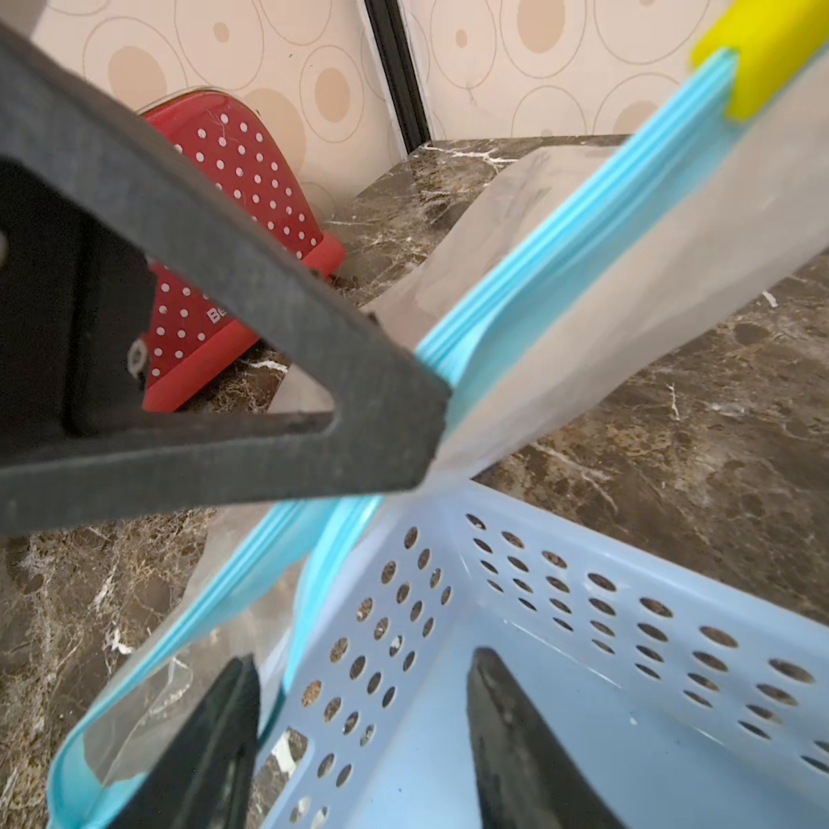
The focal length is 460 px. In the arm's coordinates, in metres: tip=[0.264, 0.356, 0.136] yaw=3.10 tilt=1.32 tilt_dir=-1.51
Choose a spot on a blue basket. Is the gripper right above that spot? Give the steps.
Blue basket: pixel (725, 715)
Where the gripper would land: (364, 676)
Gap right in the image ≈ 0.083 m
Gap up in the image ≈ 0.012 m (measured parallel to the ground, though from here the point appears below the landing spot)
Image right, in the arm's axes = (cos(yaw), sin(yaw)) = (cos(3.10), sin(3.10)) = (-0.999, 0.042)
Image up, in the arm's axes = (-sin(yaw), cos(yaw)) = (-0.042, -0.999)
Move = gap right * image right + gap up * image up = 0.083 * (-0.999, 0.042) + 0.012 * (-0.042, -0.999) = (-0.083, -0.009) m
Target = tip + move = (0.264, 0.356) + (-0.083, -0.009) = (0.181, 0.347) m
Length of the move = sqrt((-0.083)^2 + (-0.009)^2) = 0.083 m
Lined up (within 0.02 m)? 0.083 >= 0.02, so no
